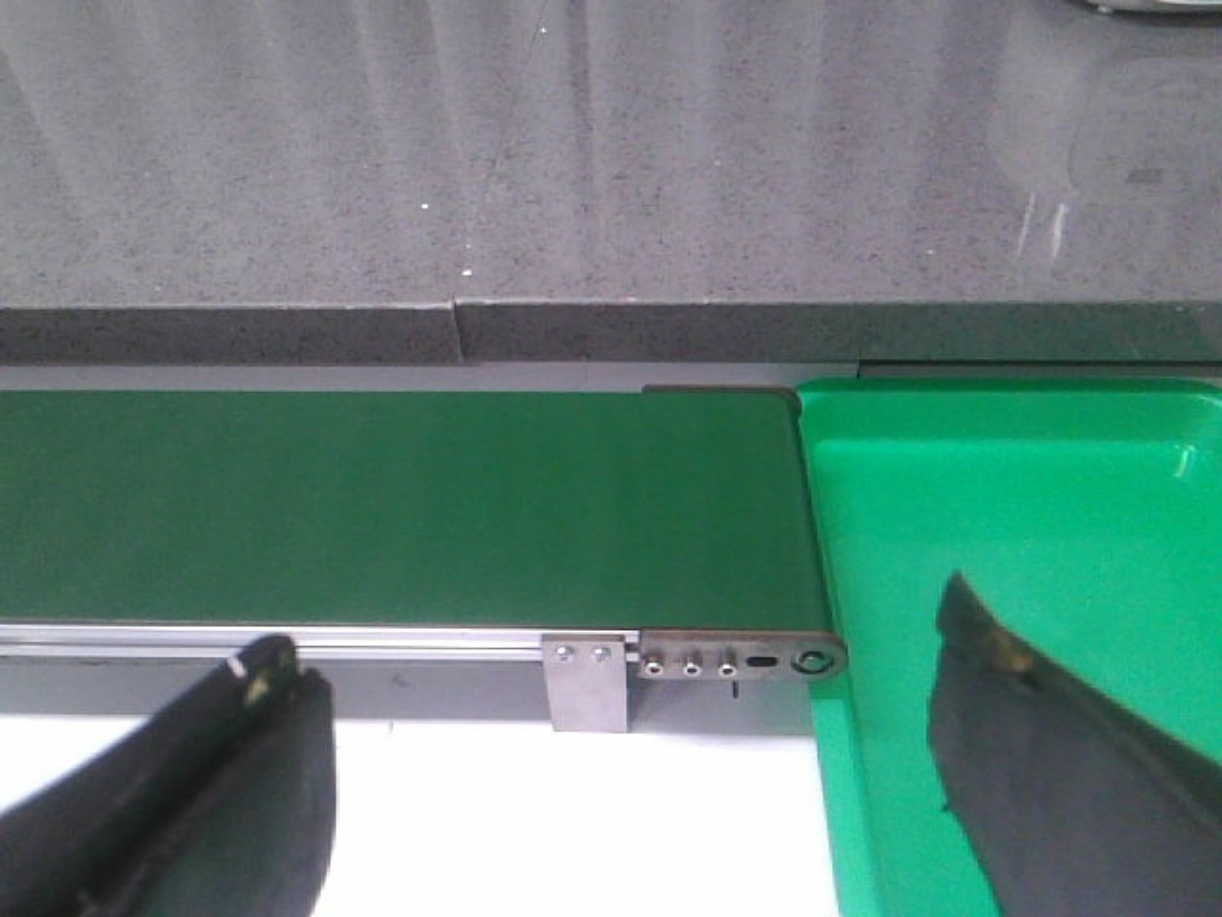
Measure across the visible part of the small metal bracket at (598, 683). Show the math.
Real span ≈ 3.3 cm
Endpoints: (547, 683), (627, 683)
Span in the image = 627 − 547 = 80 px
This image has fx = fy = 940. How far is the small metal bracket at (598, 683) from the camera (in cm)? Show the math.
Depth = focal length × real span ÷ span in the image = 940 × 3.3 ÷ 80 = 38.8 cm
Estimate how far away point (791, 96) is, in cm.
69.8
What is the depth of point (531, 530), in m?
0.414
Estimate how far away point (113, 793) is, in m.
0.078
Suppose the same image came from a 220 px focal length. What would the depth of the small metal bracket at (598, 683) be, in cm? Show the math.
Depth = focal length × real span ÷ span in the image = 220 × 3.3 ÷ 80 = 9.1 cm
